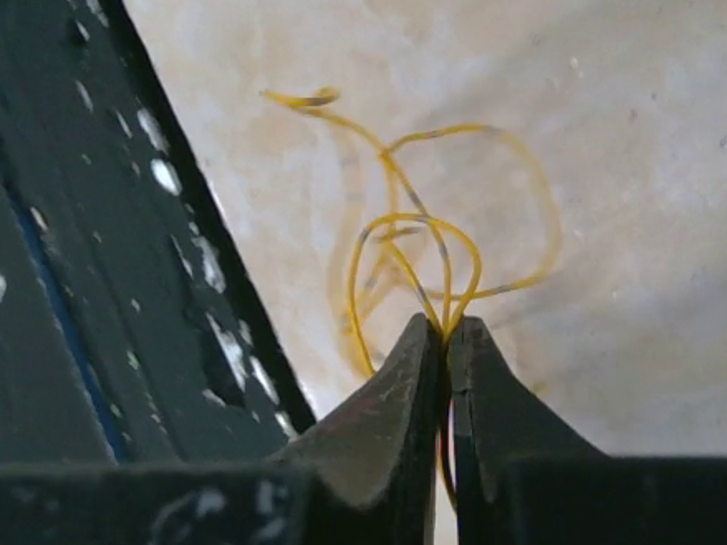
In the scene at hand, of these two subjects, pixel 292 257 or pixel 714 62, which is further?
pixel 292 257

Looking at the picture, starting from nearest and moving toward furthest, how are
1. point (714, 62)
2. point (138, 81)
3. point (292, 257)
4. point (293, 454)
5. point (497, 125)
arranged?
point (293, 454) → point (714, 62) → point (497, 125) → point (292, 257) → point (138, 81)

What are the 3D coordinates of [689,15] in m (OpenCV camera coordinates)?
(0.076, -0.060, 0.154)

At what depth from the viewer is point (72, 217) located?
0.25 m

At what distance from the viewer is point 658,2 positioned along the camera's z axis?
157 mm

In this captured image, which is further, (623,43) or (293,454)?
(623,43)

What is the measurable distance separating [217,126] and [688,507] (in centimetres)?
20.8

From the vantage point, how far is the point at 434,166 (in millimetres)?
189

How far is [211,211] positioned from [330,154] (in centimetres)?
4.6

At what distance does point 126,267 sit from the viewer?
242 mm

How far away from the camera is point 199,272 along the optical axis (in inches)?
9.03

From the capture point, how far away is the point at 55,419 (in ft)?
0.84

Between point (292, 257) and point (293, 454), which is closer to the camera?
point (293, 454)

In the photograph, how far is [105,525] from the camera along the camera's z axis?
0.03 m

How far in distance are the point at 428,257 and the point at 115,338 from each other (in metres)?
0.11

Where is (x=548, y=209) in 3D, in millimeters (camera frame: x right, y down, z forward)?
(47, -16, 175)

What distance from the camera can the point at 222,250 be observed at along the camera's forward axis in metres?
0.23

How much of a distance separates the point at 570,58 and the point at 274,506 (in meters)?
0.16

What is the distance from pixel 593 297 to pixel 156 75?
154mm

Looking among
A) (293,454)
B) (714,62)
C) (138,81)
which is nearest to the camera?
(293,454)

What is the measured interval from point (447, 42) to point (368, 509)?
161mm

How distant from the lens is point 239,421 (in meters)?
0.23

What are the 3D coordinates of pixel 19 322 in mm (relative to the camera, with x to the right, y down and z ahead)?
(-114, 16, 261)
